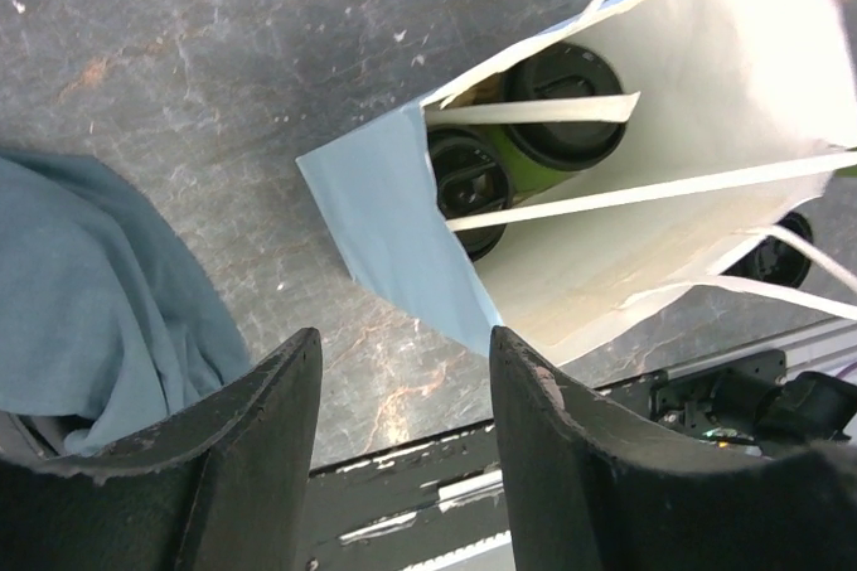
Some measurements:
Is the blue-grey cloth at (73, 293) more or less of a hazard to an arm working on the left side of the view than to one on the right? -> more
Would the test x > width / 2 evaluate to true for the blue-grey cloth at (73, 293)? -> no
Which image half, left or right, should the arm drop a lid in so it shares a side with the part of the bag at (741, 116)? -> right
